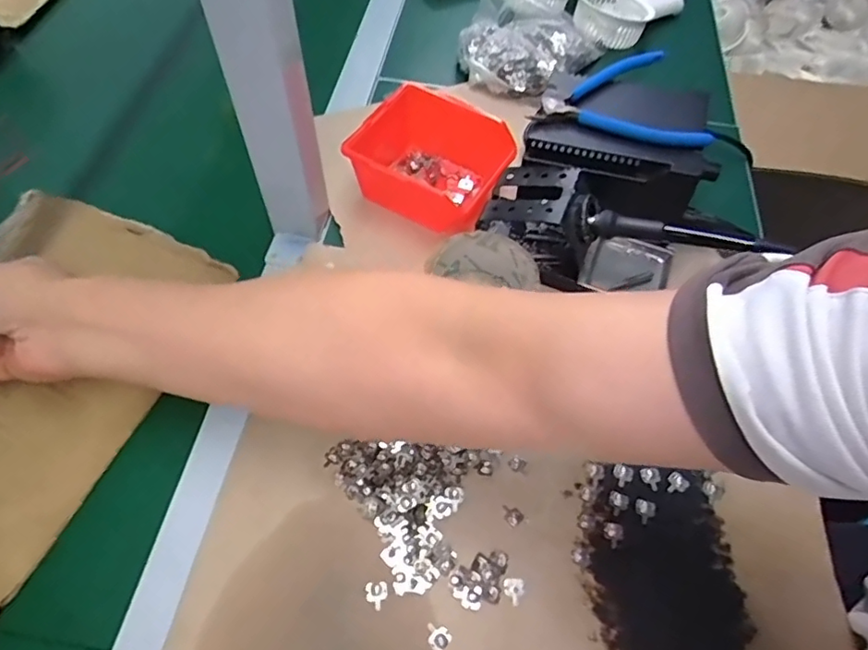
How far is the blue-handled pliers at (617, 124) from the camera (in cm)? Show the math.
Edge pixels: (541, 99), (715, 137)
Physical size parallel to the image plane ≈ 15.1 cm
Size in the image = √((715 − 541)² + (137 − 99)²) = 178 px
Focal length ≈ 560 px
Distance = focal length × physical size ÷ size in the image = 560 × 15.1 ÷ 178 = 47.5 cm
